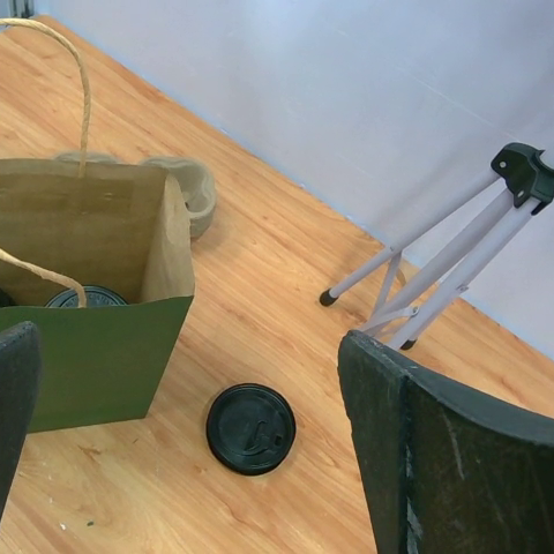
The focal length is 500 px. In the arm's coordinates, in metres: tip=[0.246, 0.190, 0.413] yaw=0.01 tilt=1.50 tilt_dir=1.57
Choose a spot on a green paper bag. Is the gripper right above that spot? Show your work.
Green paper bag: pixel (89, 219)
Spot straight below the gripper: (112, 530)
Offset right in the image ≈ -0.054 m
Offset up in the image ≈ 0.195 m
Image right, in the arm's axes = (cos(yaw), sin(yaw)) = (cos(0.01), sin(0.01)) = (1.000, 0.010)
Image up, in the arm's axes = (-sin(yaw), cos(yaw)) = (-0.010, 1.000)
Move = offset right * image right + offset up * image up = -0.054 * (1.000, 0.010) + 0.195 * (-0.010, 1.000) = (-0.056, 0.194) m
Goal = tip + move = (0.246, 0.190) + (-0.056, 0.194) = (0.190, 0.384) m
Distance to move = sqrt((-0.056)^2 + 0.194^2) = 0.202 m
Lined up (within 0.02 m)? 0.202 >= 0.02, so no
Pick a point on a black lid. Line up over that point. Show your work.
Black lid: pixel (248, 418)
Spot straight below the gripper: (112, 530)
Offset right in the image ≈ 0.130 m
Offset up in the image ≈ 0.110 m
Image right, in the arm's axes = (cos(yaw), sin(yaw)) = (cos(0.01), sin(0.01)) = (1.000, 0.010)
Image up, in the arm's axes = (-sin(yaw), cos(yaw)) = (-0.010, 1.000)
Move = offset right * image right + offset up * image up = 0.130 * (1.000, 0.010) + 0.110 * (-0.010, 1.000) = (0.129, 0.111) m
Goal = tip + move = (0.246, 0.190) + (0.129, 0.111) = (0.375, 0.301) m
Distance to move = sqrt(0.129^2 + 0.111^2) = 0.170 m
Lined up already (within 0.02 m)? 0.170 >= 0.02, so no
